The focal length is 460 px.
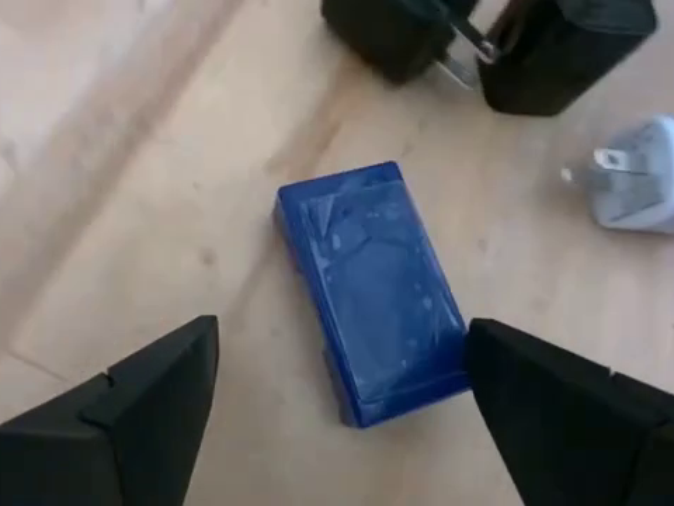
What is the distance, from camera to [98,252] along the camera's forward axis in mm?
110

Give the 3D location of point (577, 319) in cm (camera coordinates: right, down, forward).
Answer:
(7.0, 1.9, 13.9)

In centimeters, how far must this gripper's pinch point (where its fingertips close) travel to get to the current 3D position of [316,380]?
1.4

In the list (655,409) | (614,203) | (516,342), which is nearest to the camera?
(655,409)

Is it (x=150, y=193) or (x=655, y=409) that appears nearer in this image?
(x=655, y=409)

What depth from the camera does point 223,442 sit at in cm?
10.4

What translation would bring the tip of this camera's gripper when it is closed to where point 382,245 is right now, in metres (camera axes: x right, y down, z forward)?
(0.011, -0.022, 0.003)

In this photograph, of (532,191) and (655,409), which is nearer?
(655,409)

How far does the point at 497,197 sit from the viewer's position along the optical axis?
146mm

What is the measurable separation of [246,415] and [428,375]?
0.144ft

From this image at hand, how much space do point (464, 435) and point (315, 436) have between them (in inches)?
1.54

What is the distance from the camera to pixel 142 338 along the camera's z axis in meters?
0.107

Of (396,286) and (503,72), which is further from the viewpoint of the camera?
(503,72)

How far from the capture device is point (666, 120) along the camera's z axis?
0.134 metres

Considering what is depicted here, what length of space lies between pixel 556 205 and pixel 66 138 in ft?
0.481

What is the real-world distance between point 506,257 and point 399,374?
0.186 ft

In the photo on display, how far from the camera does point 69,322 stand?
103mm

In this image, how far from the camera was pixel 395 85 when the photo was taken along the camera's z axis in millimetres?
150

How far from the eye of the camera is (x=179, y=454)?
0.079 meters

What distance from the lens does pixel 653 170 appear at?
5.33 inches

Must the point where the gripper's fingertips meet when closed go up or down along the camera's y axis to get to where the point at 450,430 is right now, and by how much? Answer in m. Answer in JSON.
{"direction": "down", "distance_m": 0.026}

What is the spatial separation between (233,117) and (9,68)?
0.064 metres

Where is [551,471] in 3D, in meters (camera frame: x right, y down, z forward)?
(0.035, 0.036, 0.079)

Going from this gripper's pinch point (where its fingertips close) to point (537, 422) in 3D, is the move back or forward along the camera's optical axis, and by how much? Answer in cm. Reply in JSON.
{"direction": "back", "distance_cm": 2.8}

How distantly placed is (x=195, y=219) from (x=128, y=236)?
0.058ft

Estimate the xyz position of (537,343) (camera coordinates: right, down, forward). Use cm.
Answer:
(3.8, 1.7, 9.1)

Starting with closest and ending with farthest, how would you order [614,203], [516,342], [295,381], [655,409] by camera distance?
[655,409] < [516,342] < [295,381] < [614,203]
